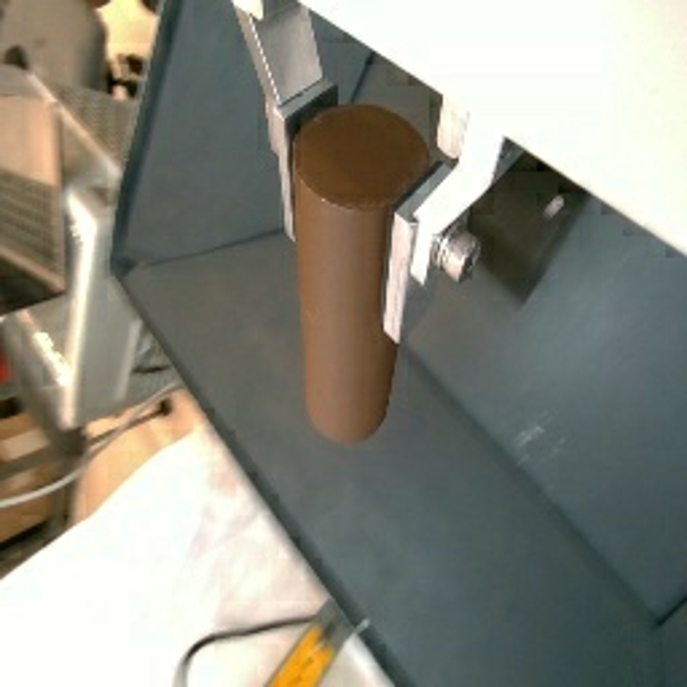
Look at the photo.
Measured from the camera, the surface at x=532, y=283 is 420 mm away.
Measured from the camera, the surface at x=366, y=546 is 439 mm away.
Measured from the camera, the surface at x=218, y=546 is 437 mm away.
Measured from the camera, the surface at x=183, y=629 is 394 mm away.
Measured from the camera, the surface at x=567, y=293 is 425 mm away.
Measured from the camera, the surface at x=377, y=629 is 413 mm away.
